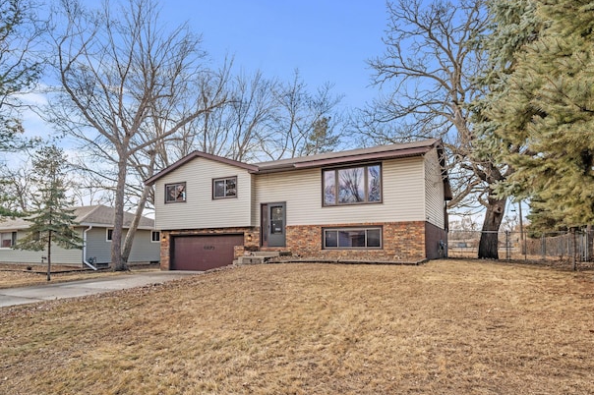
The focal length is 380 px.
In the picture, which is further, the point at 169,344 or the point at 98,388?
the point at 169,344

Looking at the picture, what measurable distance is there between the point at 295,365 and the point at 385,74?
16169 millimetres

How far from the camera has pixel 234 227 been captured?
16.0 meters

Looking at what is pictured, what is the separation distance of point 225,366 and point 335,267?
6.52 metres

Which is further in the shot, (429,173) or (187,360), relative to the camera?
(429,173)

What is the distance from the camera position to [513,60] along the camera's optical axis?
928cm

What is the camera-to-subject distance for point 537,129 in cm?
479

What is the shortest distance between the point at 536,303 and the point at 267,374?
503 cm

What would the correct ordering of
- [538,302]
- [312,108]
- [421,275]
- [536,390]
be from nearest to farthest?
[536,390] < [538,302] < [421,275] < [312,108]

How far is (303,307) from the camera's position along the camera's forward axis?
6549 millimetres

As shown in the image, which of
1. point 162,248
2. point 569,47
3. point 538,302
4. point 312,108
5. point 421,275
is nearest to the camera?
point 569,47

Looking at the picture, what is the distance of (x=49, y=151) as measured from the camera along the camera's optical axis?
57.9 ft

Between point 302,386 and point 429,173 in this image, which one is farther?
point 429,173

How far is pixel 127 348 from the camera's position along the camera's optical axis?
5.12m

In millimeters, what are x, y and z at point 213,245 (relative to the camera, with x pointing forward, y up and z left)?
(16629, -2112, 3677)

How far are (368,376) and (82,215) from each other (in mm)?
22588

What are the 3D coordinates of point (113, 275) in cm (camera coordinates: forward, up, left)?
(1490, -310, 727)

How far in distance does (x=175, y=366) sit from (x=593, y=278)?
1008cm

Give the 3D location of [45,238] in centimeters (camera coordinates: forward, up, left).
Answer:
(1566, -170, 1046)

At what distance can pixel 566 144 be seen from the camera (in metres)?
4.51

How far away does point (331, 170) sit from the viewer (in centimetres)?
1429

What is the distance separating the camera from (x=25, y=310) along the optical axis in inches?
295

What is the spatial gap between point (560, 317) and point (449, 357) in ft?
8.28
